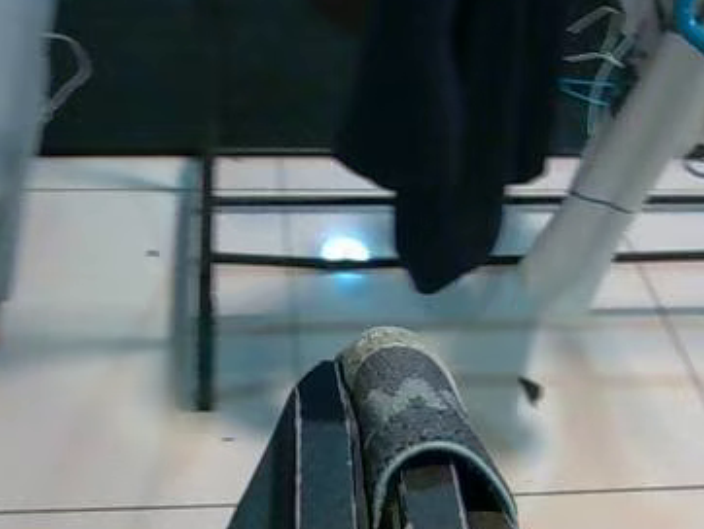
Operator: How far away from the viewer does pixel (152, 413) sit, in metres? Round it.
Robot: 1.00
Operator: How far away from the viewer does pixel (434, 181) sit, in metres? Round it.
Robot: 0.75
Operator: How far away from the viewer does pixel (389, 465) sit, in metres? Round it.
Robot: 0.08
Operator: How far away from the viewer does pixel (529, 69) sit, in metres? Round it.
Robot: 0.81
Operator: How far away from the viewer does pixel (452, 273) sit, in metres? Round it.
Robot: 0.91
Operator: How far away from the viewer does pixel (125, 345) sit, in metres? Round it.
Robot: 1.07
